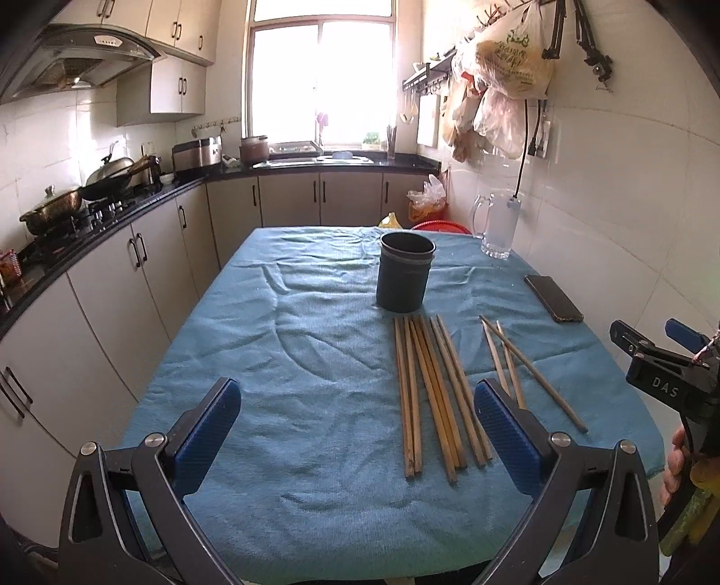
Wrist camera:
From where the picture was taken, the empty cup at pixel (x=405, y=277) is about 0.38 metres away.
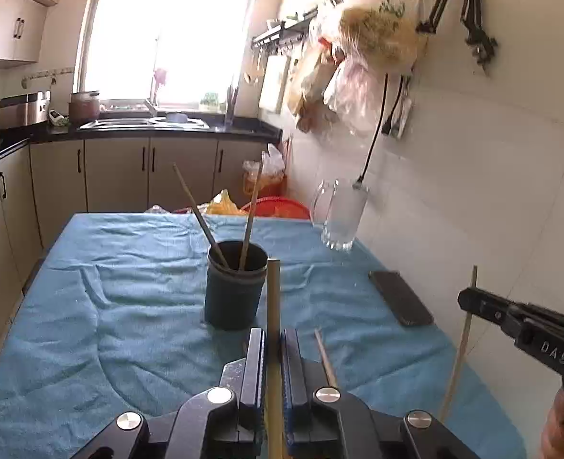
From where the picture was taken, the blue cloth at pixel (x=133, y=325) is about 0.34 metres away.
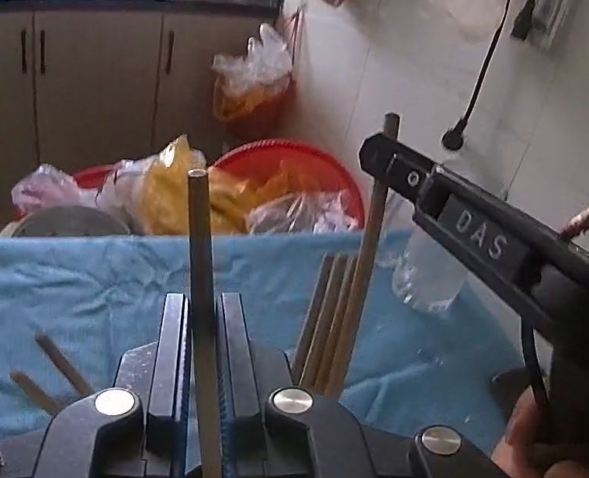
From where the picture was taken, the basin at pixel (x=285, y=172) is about 0.95 metres away.
